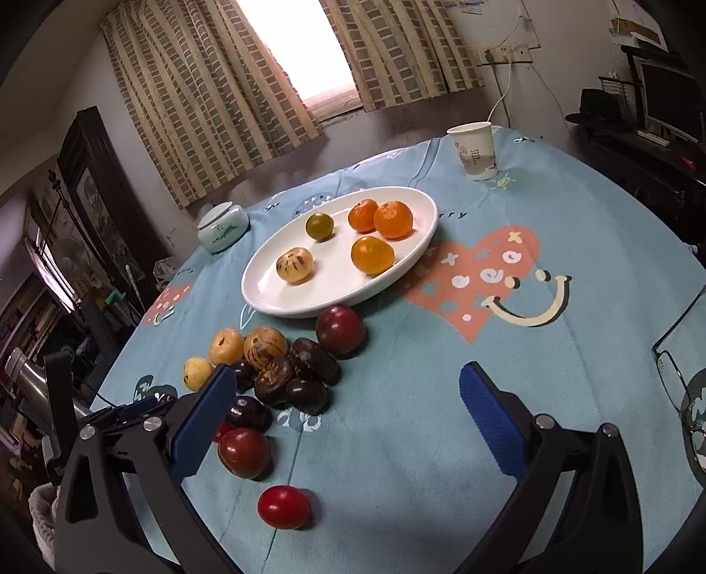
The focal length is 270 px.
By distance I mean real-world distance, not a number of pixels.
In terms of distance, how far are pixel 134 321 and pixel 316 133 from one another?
76.59 inches

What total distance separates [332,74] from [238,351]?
111.7 cm

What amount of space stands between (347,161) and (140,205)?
1350 millimetres

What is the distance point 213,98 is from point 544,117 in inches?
55.42

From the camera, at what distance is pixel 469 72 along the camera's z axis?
2.179 ft

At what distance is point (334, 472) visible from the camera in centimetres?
14.7

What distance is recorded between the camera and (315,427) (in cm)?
18.0

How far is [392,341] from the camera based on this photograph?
0.214 meters

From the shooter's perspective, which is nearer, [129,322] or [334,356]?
[334,356]

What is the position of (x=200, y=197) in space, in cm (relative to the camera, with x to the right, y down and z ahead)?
(-72.6, -44.4, 112.7)

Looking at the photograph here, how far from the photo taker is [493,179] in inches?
13.28

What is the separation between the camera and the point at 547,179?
269 mm

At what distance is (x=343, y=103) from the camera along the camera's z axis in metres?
0.929

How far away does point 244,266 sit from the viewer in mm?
461

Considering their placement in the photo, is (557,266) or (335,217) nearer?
(557,266)

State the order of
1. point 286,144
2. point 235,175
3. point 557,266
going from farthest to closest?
point 235,175, point 286,144, point 557,266

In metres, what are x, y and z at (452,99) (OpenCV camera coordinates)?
(0.414, -0.757, 0.836)

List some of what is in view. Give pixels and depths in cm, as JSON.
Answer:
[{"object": "plate", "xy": [336, 283], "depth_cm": 29.6}, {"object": "paper cup", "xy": [475, 150], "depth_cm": 32.9}]
